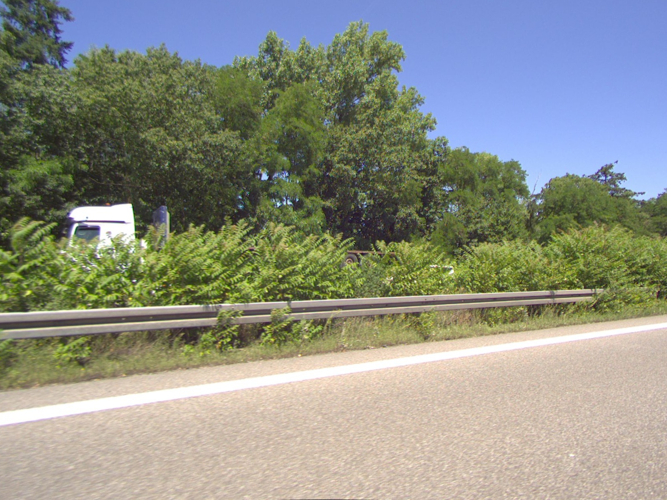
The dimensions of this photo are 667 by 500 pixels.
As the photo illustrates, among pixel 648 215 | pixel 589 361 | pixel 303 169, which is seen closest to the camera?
pixel 589 361

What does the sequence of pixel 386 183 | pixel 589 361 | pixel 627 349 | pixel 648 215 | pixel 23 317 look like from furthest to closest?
pixel 648 215 > pixel 386 183 > pixel 627 349 > pixel 589 361 > pixel 23 317

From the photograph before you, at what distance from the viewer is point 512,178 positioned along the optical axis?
182ft

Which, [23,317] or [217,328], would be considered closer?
[23,317]

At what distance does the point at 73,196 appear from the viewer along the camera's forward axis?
29489mm

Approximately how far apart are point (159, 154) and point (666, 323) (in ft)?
85.8

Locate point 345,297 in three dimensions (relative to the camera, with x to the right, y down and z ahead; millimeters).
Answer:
(198, 785, 7006)

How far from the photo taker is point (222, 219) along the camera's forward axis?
7022 mm

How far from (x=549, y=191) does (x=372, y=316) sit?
61260 millimetres

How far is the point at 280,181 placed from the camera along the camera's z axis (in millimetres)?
34184

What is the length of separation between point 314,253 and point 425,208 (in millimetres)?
37518

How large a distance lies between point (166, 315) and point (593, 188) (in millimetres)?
64545

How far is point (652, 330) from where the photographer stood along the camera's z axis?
28.5 ft

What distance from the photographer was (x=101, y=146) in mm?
30187

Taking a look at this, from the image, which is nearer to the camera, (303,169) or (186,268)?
(186,268)

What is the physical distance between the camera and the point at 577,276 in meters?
11.0

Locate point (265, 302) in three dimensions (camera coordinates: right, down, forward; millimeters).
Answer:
(-1040, 773, 6239)

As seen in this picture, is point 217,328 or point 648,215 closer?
point 217,328

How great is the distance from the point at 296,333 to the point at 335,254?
171 centimetres

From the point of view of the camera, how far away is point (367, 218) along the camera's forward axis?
3958 cm

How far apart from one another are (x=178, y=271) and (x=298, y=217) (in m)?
29.4

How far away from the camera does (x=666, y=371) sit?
5.54 m

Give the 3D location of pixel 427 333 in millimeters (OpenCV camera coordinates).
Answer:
(1729, 1472, 7530)
